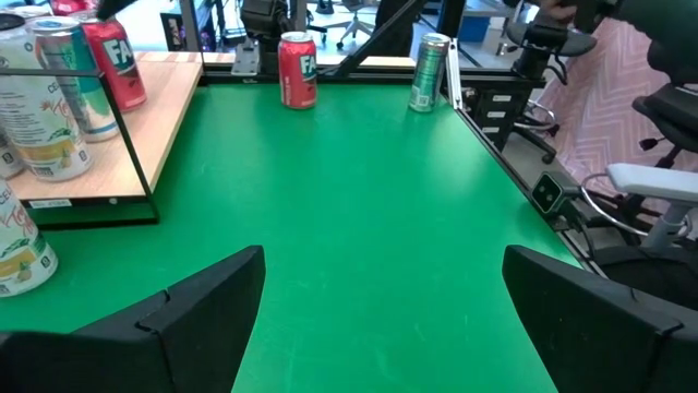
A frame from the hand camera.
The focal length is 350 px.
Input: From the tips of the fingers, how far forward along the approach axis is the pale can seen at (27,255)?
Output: 0.183 m or so.
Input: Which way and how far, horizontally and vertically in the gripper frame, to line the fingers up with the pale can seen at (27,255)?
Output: Aligning the claw with the pale can seen at (27,255) in the gripper frame takes 0.307 m to the left and 0.101 m down.
